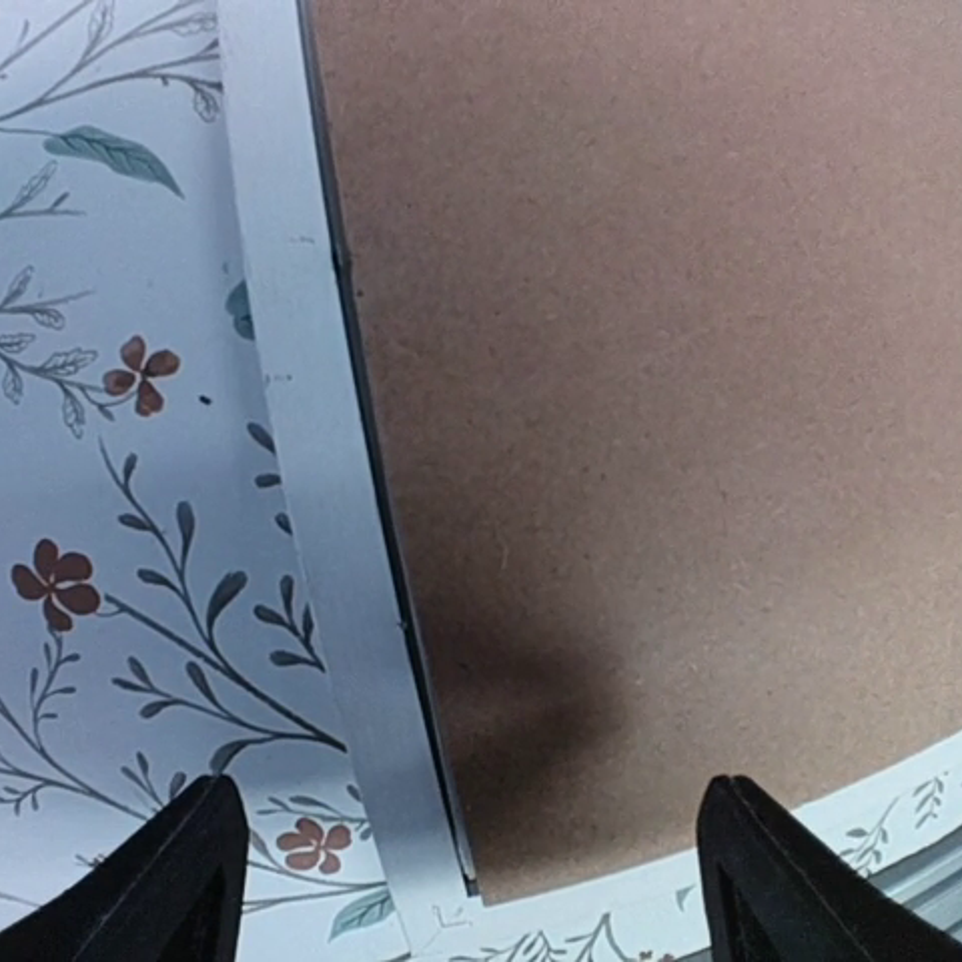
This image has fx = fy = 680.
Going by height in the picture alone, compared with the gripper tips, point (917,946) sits lower.
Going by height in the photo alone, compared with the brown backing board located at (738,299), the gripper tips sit lower.
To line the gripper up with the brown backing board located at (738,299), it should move 4.8 centimetres to the right and 6.6 centimetres up.
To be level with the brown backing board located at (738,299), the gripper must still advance 5.6 centimetres.
